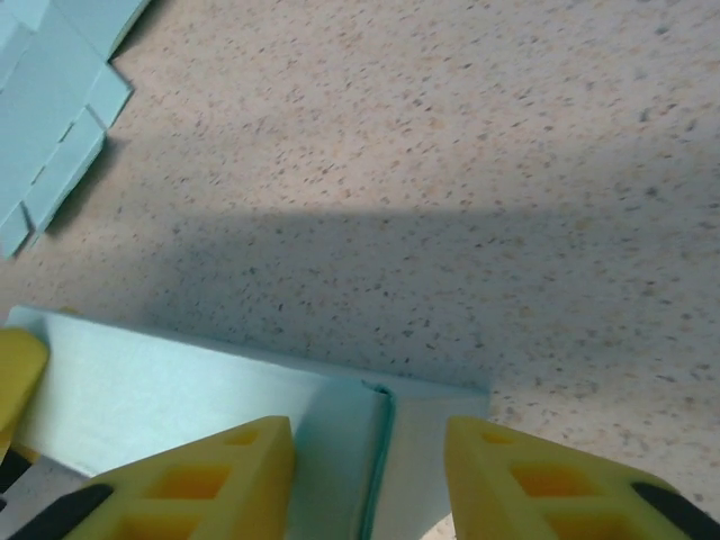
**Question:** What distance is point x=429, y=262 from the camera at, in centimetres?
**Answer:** 19.9 cm

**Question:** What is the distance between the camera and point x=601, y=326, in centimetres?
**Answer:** 16.3 cm

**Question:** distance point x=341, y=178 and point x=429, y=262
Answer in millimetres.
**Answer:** 68 mm

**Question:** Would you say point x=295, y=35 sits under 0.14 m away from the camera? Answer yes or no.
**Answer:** no

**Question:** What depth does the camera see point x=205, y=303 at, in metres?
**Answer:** 0.256 m

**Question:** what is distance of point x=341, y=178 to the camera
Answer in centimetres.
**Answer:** 23.0 cm

